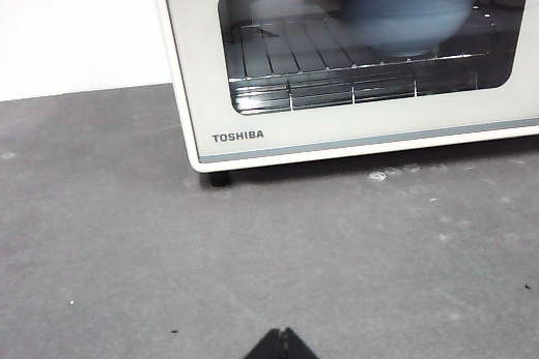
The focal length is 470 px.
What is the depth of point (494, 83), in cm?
38.2
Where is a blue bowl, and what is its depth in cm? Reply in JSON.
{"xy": [402, 28], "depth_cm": 36.0}
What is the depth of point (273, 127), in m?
0.39
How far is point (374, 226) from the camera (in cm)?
35.9
